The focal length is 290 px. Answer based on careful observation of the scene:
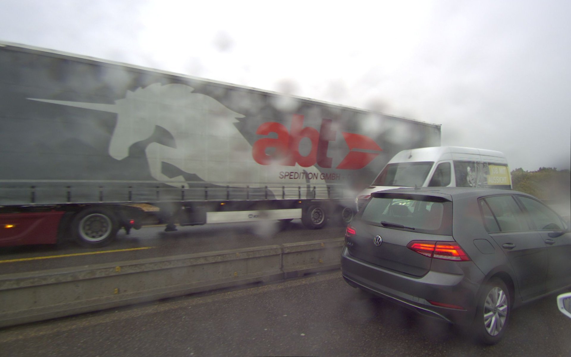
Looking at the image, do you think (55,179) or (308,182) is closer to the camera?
(55,179)

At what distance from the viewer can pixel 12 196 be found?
230 inches

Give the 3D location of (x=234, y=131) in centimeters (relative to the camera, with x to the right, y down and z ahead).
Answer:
(-149, -132, 815)

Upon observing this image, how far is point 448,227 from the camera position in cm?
263

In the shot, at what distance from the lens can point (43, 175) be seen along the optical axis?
6085 mm

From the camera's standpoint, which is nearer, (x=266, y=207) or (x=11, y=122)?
(x=11, y=122)

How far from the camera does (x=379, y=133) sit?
11.0 m

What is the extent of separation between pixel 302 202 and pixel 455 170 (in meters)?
4.60

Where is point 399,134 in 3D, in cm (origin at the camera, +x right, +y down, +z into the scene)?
(440, -176, 1155)

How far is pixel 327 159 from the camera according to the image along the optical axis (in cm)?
976

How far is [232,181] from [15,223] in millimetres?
4605

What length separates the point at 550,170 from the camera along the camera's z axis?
50665mm

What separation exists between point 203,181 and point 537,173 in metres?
57.2

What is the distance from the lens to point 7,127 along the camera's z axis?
228 inches

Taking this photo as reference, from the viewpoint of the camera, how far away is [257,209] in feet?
37.4

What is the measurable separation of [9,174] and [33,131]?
1269mm

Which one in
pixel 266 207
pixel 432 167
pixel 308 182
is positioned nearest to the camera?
pixel 432 167

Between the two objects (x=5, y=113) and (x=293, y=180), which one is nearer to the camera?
(x=5, y=113)

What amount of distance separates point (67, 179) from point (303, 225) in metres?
6.23

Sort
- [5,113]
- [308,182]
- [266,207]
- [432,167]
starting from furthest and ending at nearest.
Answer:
1. [266,207]
2. [308,182]
3. [432,167]
4. [5,113]

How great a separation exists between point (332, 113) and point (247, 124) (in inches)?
119

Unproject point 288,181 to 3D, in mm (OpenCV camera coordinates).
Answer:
(7, 18, 9062)

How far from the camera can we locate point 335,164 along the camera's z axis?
979cm
